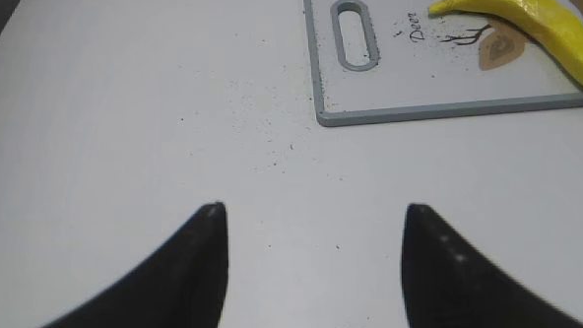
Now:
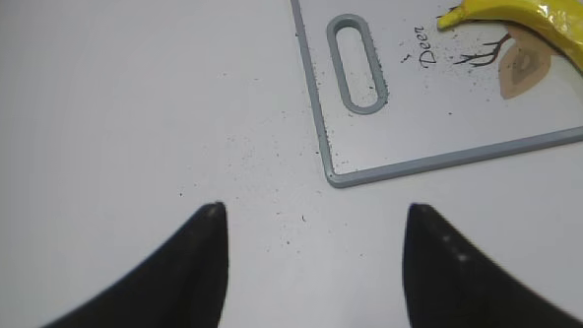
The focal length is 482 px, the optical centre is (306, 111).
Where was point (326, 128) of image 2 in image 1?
[321, 79]
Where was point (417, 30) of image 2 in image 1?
[409, 15]
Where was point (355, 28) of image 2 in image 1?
[355, 11]
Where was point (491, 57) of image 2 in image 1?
[473, 39]
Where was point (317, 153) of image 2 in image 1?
[310, 99]
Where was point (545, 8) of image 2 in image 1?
[520, 0]
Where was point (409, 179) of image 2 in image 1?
[391, 125]
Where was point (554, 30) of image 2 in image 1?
[528, 16]
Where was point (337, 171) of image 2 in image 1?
[327, 110]
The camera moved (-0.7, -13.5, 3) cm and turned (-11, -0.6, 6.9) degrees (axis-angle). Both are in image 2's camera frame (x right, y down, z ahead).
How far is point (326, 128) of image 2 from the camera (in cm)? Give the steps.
In image 1: (321, 79)
Lens distortion: small
Corrected for the turn = (321, 79) rotated by (11, 0.6, -6.9) degrees = (317, -18)
Disparity in y = -18 - 128 = -146 px
Pixels from centre = -18 - 111 = -129 px
Depth = (focal length * move down - pixels from centre * move ahead) / disparity = (482 * (-13.5) - (-129) * 3) / (-146) = (-6507 - (-387)) / (-146) = -6120 / (-146) = 41.9 cm
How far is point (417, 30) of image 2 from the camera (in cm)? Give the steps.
In image 1: (409, 15)
Lens distortion: small
Corrected for the turn = (409, 15) rotated by (11, 0.6, -6.9) degrees = (402, -100)
Disparity in y = -100 - 30 = -130 px
Pixels from centre = -100 - 111 = -211 px
Depth = (focal length * move down - pixels from centre * move ahead) / disparity = (482 * (-13.5) - (-211) * 3) / (-130) = (-6507 - (-633)) / (-130) = -5874 / (-130) = 45.2 cm
